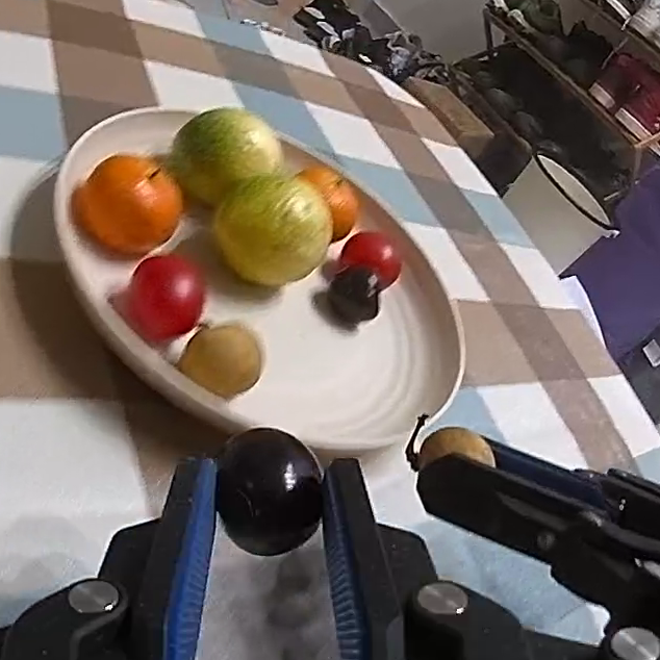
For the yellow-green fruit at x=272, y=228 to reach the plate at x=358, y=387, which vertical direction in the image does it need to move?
down
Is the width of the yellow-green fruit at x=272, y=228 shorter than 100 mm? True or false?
true
